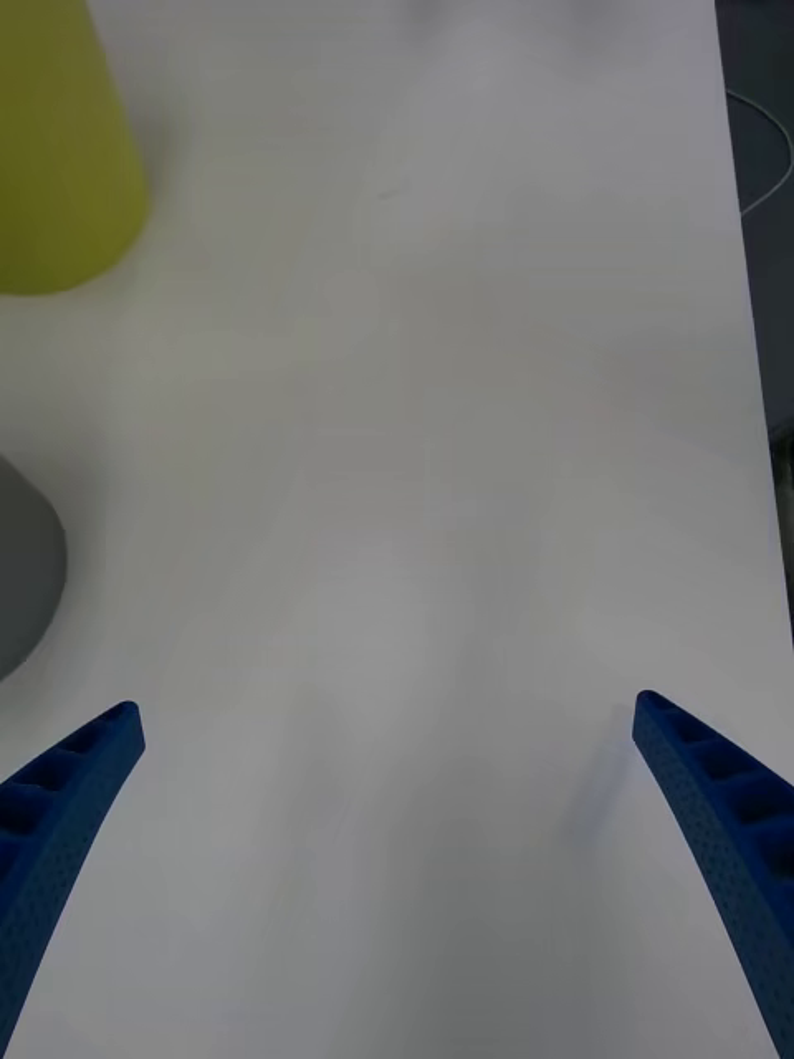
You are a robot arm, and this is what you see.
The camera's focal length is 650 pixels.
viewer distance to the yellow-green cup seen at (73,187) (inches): 16
